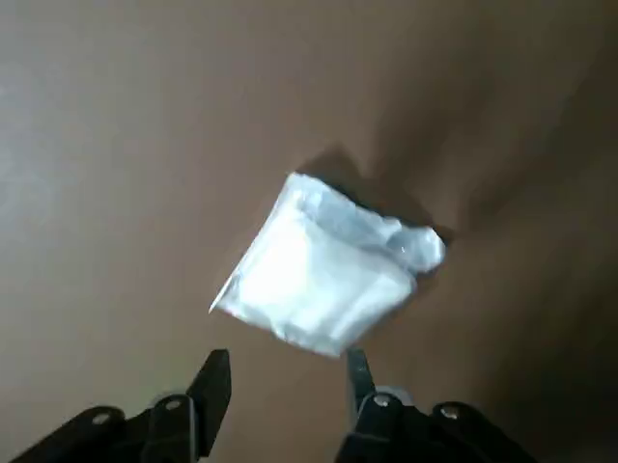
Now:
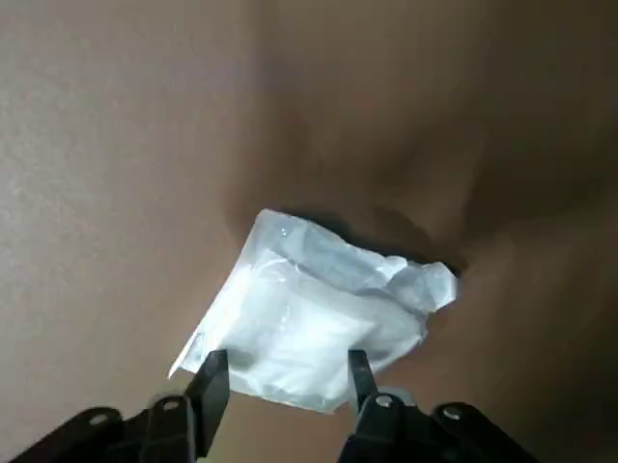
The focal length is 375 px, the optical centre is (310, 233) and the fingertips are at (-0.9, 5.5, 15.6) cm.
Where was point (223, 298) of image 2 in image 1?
[257, 246]
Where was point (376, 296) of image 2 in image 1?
[375, 252]
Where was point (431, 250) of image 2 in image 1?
[425, 220]
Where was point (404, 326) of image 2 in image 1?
[397, 280]
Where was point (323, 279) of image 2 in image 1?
[335, 234]
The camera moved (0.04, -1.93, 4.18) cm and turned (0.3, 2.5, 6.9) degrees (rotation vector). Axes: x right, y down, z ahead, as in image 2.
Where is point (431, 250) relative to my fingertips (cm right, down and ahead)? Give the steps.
In image 1: (425, 220)
Lens distortion: small
With the camera's turn undone = (425, 220) rotated by (-0.3, -2.5, -6.9) degrees = (405, 210)
Parallax in y = 210 - 250 = -40 px
Pixels from centre = 210 - 233 = -23 px
Depth = (focal length * move down - pixels from centre * move ahead) / parallax = (375 * (-1.93) - (-23) * 4.18) / (-40) = (-723.75 - (-96.14)) / (-40) = -627.61 / (-40) = 15.7 cm
Right of the camera = (x - centre x) * depth / focal length = (431 - 310) * 15.7 / 375 = 5.1 cm
Down from the camera = (y - centre y) * depth / focal length = (250 - 233) * 15.7 / 375 = 0.7 cm
Offset = (right, down, depth) - fingertips = (5.1, 0.7, 15.7) - (-0.9, 5.5, 15.6) = (6.0, -4.8, 0.1) cm
Between the fingers? no
